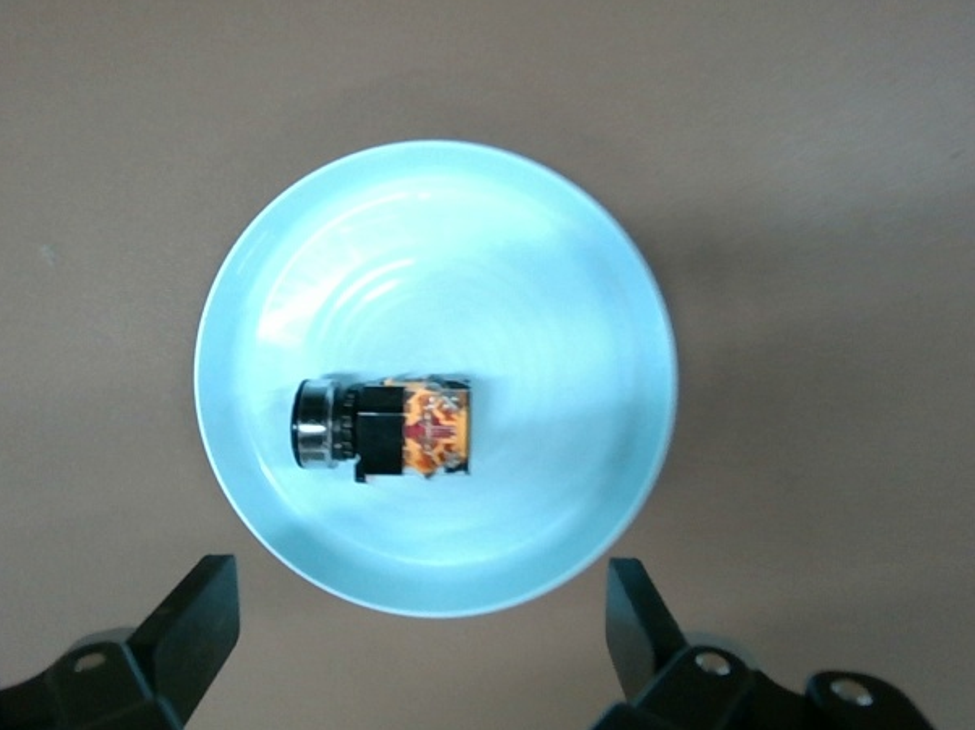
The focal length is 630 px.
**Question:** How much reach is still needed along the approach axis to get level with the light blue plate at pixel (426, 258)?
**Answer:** 90 mm

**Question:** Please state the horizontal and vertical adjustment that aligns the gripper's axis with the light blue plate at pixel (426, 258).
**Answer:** 4 mm left / 93 mm up

